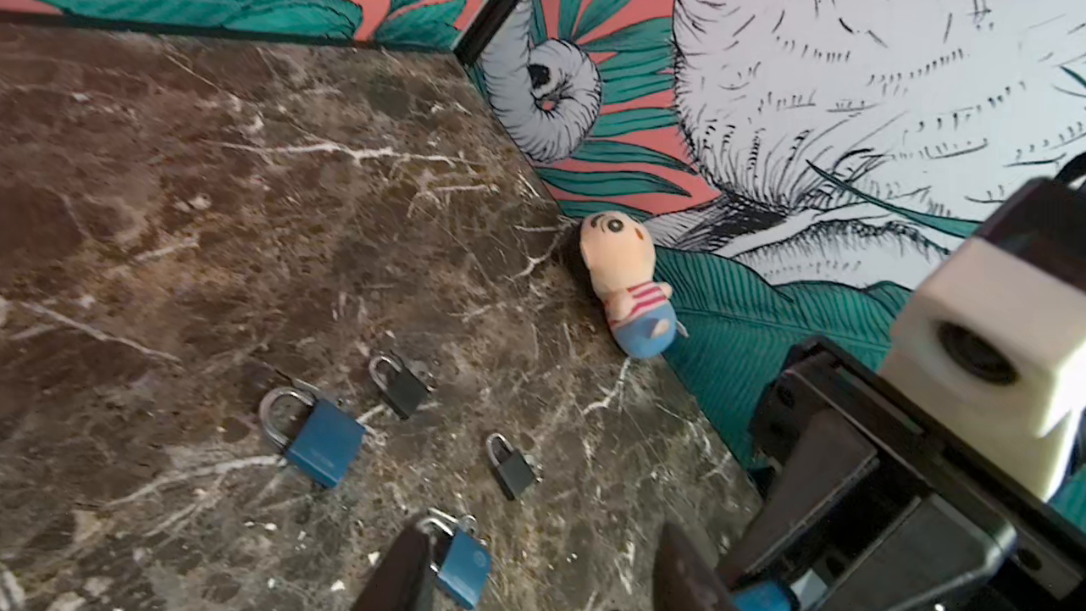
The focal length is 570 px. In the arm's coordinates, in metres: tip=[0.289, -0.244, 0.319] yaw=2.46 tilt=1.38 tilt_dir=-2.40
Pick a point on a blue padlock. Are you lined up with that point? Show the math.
Blue padlock: pixel (317, 438)
Where the gripper would land if lowered straight down: below the image
Error right in the image ≈ 0.037 m
Error up in the image ≈ 0.169 m
Image right, in the arm's axes = (cos(yaw), sin(yaw)) = (cos(2.46), sin(2.46)) = (-0.777, 0.630)
Image up, in the arm's axes = (-sin(yaw), cos(yaw)) = (-0.630, -0.777)
Move = error right · image right + error up · image up = 0.037 · (-0.777, 0.630) + 0.169 · (-0.630, -0.777) = (-0.135, -0.108) m
Goal = tip + move = (0.289, -0.244) + (-0.135, -0.108) = (0.154, -0.352) m
Distance to move = √((-0.135)² + (-0.108)²) = 0.173 m
Lined up (within 0.02 m)? 0.173 ≥ 0.02, so no
